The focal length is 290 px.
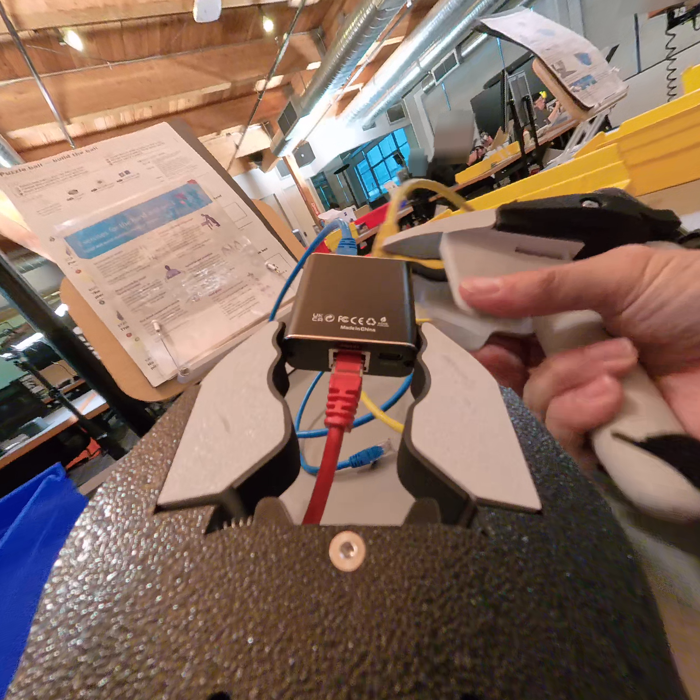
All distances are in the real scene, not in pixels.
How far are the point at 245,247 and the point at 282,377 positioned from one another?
1.485ft

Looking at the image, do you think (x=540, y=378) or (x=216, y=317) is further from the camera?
(x=216, y=317)

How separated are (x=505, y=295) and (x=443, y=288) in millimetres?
57

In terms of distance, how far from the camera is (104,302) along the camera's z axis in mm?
416

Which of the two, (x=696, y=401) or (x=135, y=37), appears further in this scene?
(x=135, y=37)

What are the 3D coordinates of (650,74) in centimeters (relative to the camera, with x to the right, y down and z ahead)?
(447.6, -410.2, 436.8)

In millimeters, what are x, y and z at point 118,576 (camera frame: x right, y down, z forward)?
(-39, 38, 49)

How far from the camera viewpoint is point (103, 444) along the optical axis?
139.3cm

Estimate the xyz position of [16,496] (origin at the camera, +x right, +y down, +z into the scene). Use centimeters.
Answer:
(-32.3, 14.2, 28.5)

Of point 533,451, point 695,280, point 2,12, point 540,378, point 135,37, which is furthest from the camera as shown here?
point 135,37

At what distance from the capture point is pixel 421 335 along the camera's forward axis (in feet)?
0.38

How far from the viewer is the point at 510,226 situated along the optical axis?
0.13 meters

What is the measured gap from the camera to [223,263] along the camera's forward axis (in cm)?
47.3

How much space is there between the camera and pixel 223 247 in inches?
18.92

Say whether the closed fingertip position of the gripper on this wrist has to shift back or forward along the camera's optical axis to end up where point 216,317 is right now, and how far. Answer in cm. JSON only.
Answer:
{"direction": "forward", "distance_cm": 29.9}

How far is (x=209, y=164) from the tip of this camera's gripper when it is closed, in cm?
56.3

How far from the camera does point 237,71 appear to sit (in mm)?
3892

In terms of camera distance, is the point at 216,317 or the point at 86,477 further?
the point at 86,477

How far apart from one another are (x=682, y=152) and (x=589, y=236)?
53.9cm

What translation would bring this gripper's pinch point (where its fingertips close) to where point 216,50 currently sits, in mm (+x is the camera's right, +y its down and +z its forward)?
(-1698, -3796, 3589)

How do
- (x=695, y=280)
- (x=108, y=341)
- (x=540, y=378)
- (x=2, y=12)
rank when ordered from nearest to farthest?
(x=695, y=280), (x=540, y=378), (x=108, y=341), (x=2, y=12)

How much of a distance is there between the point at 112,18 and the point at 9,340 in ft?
9.63

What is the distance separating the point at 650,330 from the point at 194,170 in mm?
640

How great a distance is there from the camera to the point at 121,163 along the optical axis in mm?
500

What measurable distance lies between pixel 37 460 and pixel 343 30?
5.13m

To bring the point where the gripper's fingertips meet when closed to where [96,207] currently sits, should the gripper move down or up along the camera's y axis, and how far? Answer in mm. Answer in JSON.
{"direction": "up", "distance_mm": 211}

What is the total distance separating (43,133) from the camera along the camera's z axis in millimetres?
3543
